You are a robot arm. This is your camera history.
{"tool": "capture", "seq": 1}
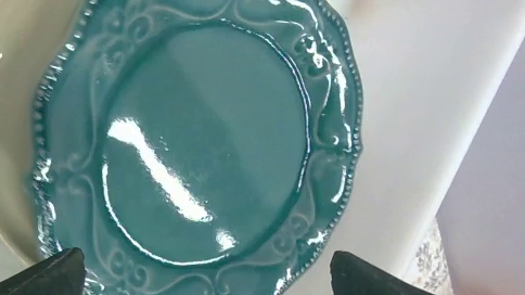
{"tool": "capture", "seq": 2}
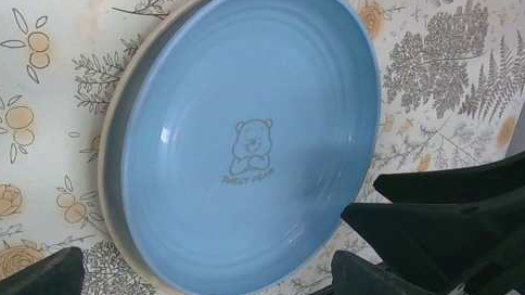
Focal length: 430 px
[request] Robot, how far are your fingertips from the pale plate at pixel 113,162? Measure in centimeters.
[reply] 9.4 cm
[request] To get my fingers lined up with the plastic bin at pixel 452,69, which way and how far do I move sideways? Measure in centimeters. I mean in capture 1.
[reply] right: 17.0 cm
